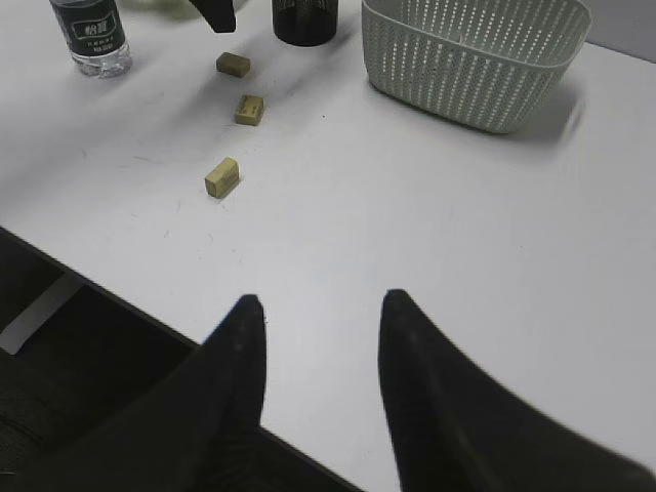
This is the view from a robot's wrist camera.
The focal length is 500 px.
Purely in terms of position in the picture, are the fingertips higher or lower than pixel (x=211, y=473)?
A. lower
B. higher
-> B
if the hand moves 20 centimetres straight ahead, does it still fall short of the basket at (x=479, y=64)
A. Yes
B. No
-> A
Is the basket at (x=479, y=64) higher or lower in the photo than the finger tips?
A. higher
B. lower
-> A
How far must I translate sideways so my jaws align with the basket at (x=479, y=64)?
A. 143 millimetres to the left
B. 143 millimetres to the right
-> B
